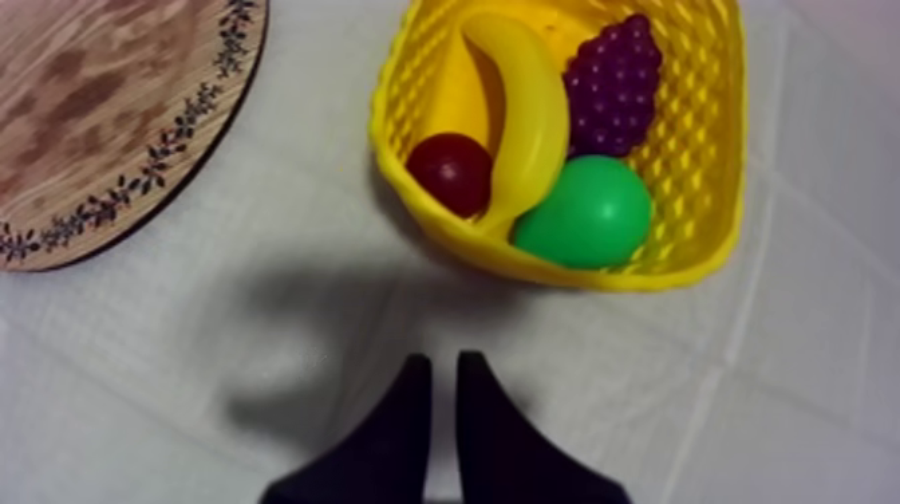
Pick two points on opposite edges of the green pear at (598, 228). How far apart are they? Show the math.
Real size ≈ 5.2 cm
Endpoints: (551, 188), (631, 256)
Size in pixels = √((631 - 551)² + (256 - 188)²) = 105 px
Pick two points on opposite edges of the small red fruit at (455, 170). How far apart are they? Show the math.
Real size ≈ 4.3 cm
Endpoints: (424, 139), (488, 203)
Size in pixels = √((488 - 424)² + (203 - 139)²) = 91 px
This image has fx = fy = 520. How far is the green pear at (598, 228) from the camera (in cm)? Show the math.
Depth = focal length · real size / size in pixels = 520 · 5.2 / 105 = 25.8 cm
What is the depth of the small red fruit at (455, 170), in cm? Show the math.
Depth = focal length · real size / size in pixels = 520 · 4.3 / 91 = 24.6 cm
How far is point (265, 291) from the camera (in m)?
0.271
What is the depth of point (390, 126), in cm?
20.5
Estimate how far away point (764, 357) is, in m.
0.334
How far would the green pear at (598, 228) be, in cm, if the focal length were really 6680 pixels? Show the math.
Depth = focal length · real size / size in pixels = 6680 · 5.2 / 105 = 330.8 cm
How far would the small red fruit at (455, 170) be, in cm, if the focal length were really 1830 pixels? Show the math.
Depth = focal length · real size / size in pixels = 1830 · 4.3 / 91 = 86.5 cm
